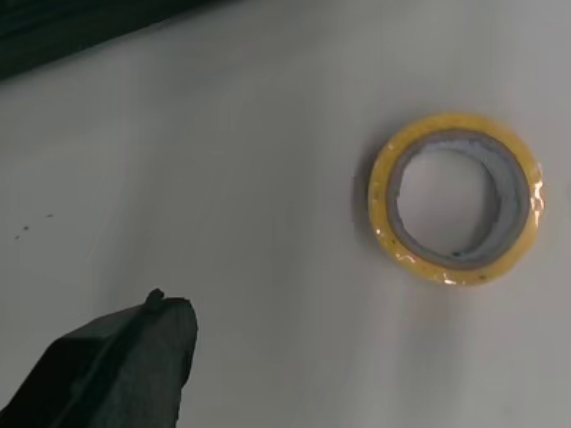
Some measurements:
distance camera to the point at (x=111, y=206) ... 155 millimeters
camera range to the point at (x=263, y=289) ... 150 millimeters
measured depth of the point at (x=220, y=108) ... 153 millimeters
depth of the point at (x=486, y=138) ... 140 millimeters
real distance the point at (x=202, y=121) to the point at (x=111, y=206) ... 33 millimeters
